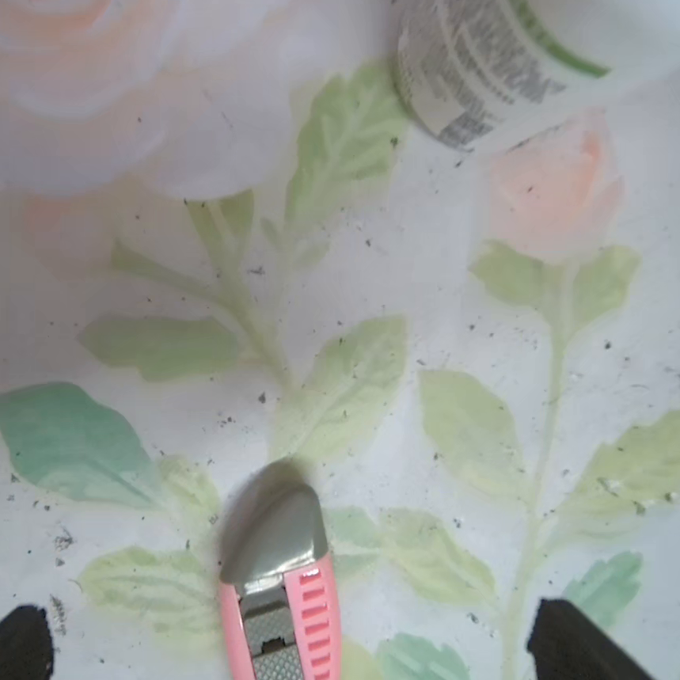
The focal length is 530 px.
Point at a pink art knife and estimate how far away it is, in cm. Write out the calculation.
Position in the image: (298, 670)
Edges: (227, 654), (340, 642)
Span in the image = √((340 − 227)² + (654 − 642)²) = 114 px
Real span ≈ 3.3 cm
Depth = focal length × real span ÷ span in the image = 530 × 3.3 ÷ 114 = 15.3 cm
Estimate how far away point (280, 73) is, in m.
0.15
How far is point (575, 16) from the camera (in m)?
0.08
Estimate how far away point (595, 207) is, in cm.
16.1
